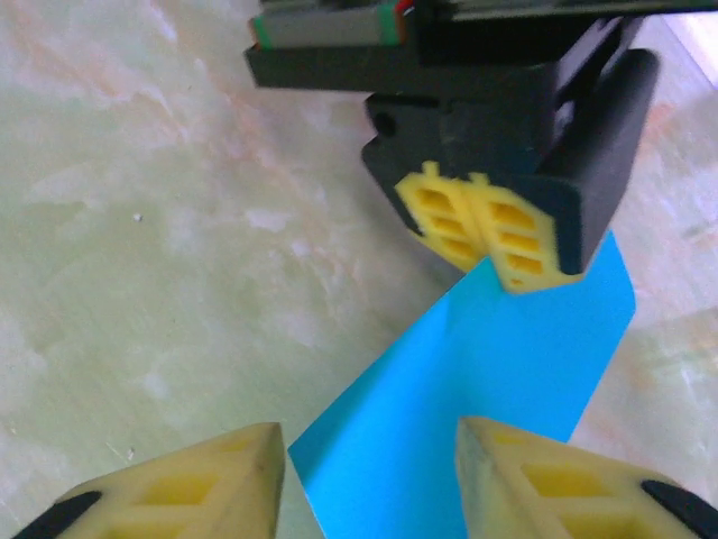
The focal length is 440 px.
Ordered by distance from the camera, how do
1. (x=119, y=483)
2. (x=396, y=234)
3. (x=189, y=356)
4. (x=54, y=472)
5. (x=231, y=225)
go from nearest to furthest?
(x=119, y=483), (x=54, y=472), (x=189, y=356), (x=231, y=225), (x=396, y=234)

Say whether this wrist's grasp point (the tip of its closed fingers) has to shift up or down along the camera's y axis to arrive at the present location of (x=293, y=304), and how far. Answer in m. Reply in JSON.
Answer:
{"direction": "up", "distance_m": 0.025}

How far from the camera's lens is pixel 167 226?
132 millimetres

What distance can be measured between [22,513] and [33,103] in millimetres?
109

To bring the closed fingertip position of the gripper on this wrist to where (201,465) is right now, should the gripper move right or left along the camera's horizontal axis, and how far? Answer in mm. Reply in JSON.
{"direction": "left", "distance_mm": 29}

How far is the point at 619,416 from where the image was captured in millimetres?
196

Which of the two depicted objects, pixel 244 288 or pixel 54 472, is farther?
pixel 244 288

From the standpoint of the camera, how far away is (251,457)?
7.4 centimetres

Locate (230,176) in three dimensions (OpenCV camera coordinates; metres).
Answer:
(-0.045, -0.032, 0.148)

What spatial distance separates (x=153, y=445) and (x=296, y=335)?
49mm

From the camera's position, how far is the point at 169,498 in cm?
7.3

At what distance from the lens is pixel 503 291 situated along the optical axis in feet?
0.44

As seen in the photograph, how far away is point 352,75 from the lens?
87 millimetres

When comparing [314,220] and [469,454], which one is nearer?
[469,454]

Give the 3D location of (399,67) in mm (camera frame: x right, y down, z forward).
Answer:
(7, -36, 78)

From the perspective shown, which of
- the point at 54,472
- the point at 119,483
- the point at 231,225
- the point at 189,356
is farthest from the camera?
the point at 231,225

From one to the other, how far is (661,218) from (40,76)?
13.17 inches

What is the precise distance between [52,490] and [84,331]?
1.44 inches

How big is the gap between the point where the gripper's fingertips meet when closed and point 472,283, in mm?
56

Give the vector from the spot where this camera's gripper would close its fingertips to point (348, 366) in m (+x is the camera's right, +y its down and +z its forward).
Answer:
(-0.006, -0.005, 0.050)

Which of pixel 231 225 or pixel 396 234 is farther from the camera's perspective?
pixel 396 234

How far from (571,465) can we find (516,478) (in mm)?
11

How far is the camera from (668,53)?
421mm

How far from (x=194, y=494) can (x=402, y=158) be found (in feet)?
0.26

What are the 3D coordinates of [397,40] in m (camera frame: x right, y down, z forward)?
(0.006, -0.040, 0.075)

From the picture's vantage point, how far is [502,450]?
75mm

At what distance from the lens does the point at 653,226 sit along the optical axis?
27.7 centimetres
